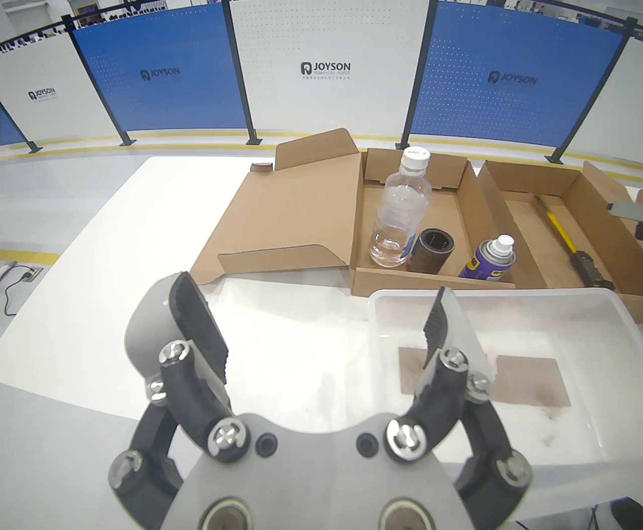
From pixel (242, 194), how far is the tabletop located at (149, 242)? No need to be exact. Spell it out.
twenty-one centimetres
Is the camera more than 20 centimetres away from the tabletop located at (149, 242)? (yes/no)
yes
does pixel (74, 80) sit closer to the lens than pixel (326, 34) does
(yes/no)
no
Is pixel (280, 110) farther from the camera than pixel (358, 223), or is it the other way around?
pixel (280, 110)
Any idea how far pixel (358, 223) is from pixel (363, 143)? No need to be exact. Spell it out.
two hundred nineteen centimetres
Of pixel (363, 143) and pixel (506, 348), which has the smaller depth?
pixel (506, 348)
